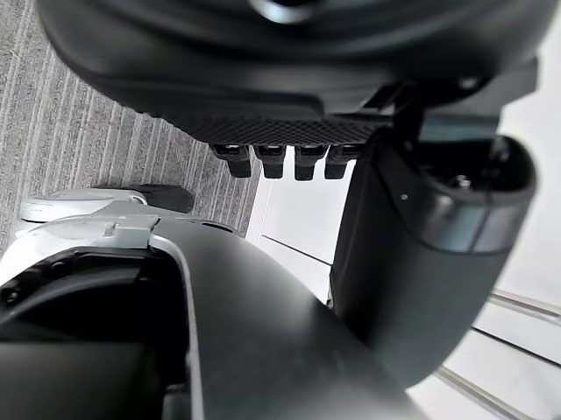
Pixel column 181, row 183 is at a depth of 23 inches.
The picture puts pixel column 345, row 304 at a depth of 3 inches.
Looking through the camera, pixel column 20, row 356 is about 2 inches away.
